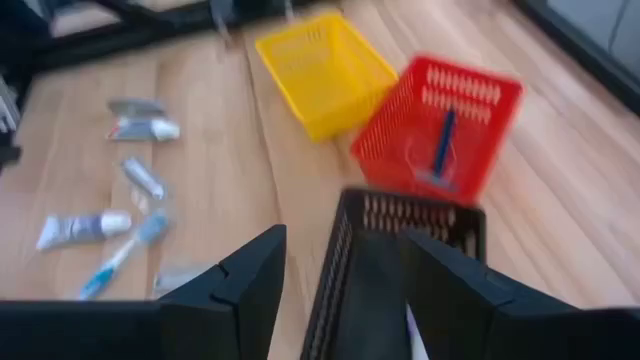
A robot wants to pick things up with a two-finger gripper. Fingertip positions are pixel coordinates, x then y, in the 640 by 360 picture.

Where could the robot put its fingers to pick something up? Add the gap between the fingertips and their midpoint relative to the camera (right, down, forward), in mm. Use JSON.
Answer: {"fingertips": [[139, 149], [161, 115]], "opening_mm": 56, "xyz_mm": [-208, -62, 402]}

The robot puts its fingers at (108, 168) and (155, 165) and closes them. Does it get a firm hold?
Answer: No

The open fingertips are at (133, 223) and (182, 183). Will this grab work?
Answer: No

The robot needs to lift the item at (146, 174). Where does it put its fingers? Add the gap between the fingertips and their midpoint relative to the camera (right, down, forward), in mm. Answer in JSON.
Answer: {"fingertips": [[131, 192], [160, 168]], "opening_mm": 40, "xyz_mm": [-194, -2, 364]}

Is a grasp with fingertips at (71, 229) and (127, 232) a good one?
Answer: No

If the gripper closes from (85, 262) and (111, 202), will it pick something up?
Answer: Yes

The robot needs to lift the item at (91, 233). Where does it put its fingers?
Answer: [[75, 258], [95, 208]]

